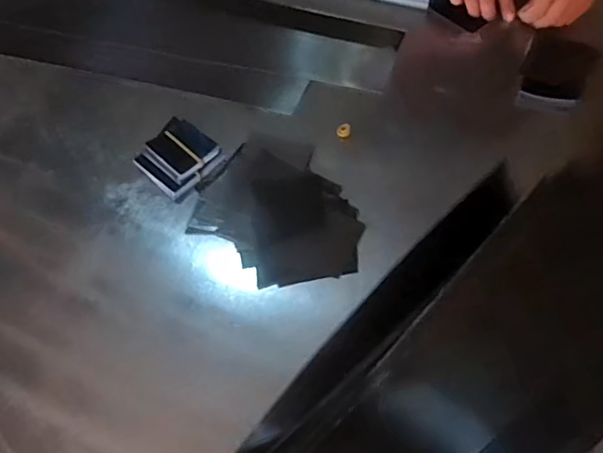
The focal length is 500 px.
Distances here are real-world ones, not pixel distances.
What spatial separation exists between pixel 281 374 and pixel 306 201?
0.217m

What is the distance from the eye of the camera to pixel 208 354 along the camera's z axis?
21.85 inches

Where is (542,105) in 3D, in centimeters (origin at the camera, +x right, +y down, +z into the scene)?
(32.9, -16.6, 68.8)

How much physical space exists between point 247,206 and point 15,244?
29.7cm

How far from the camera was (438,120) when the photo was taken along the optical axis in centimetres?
71.0

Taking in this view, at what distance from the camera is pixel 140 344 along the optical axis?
22.49 inches

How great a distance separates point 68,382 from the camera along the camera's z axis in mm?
557

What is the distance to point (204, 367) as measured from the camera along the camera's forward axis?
55.0 cm

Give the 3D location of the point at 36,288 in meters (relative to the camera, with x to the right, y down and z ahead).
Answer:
(-0.323, 0.075, 0.613)

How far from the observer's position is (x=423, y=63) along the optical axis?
750mm

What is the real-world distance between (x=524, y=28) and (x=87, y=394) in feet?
2.602

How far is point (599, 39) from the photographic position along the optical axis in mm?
696

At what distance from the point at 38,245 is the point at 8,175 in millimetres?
131

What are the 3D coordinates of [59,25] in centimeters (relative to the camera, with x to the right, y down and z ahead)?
(-50.0, -41.5, 104.1)

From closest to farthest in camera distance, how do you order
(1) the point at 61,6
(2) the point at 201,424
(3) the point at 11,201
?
(2) the point at 201,424 < (3) the point at 11,201 < (1) the point at 61,6

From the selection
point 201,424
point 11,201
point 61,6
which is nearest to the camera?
point 201,424

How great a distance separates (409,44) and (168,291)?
0.509m

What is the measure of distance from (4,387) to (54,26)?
78.2 cm

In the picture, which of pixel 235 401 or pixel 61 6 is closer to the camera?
pixel 235 401

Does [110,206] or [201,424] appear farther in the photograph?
[110,206]

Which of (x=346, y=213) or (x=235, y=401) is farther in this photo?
(x=346, y=213)

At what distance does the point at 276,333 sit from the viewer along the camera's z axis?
569mm

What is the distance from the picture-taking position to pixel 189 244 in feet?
2.054
